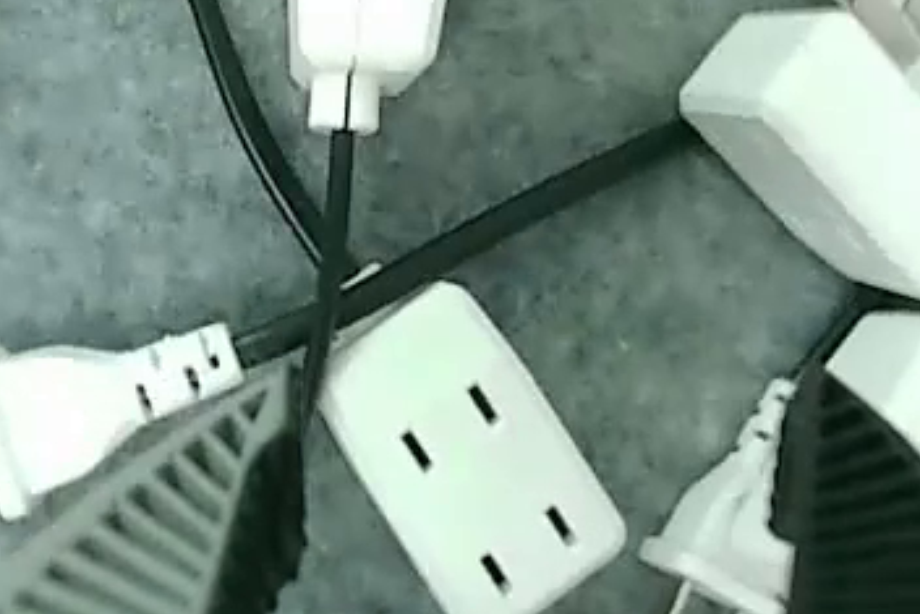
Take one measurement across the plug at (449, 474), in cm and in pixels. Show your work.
Real span ≈ 2.7 cm
Endpoints: (385, 516), (552, 408)
Span in pixels = √((552 − 385)² + (516 − 408)²) = 199 px
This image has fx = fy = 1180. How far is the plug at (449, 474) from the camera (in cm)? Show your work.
Distance from the camera = focal length × real span ÷ span in pixels = 1180 × 2.7 ÷ 199 = 16.0 cm
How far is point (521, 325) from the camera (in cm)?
17.9
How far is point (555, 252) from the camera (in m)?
0.178
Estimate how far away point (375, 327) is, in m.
0.160
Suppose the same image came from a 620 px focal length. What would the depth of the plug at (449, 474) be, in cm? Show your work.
Distance from the camera = focal length × real span ÷ span in pixels = 620 × 2.7 ÷ 199 = 8.4 cm
